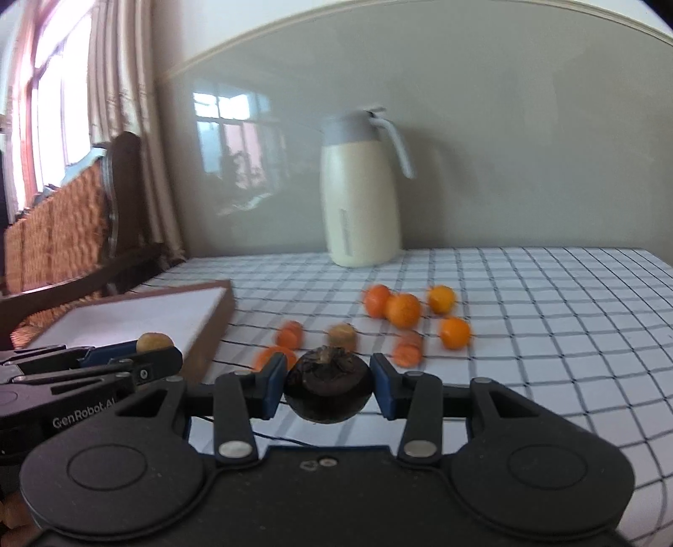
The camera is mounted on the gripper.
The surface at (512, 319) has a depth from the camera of three hundred sixteen millimetres.
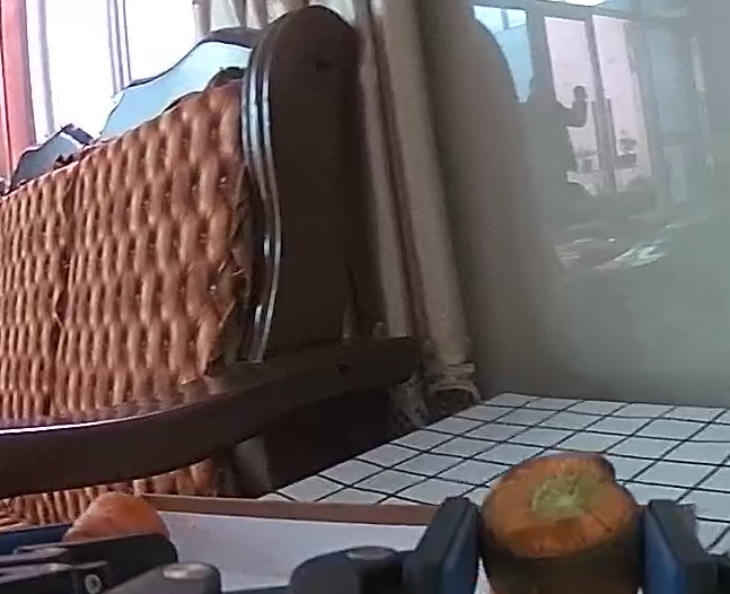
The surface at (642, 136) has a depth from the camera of six hundred eighty millimetres.
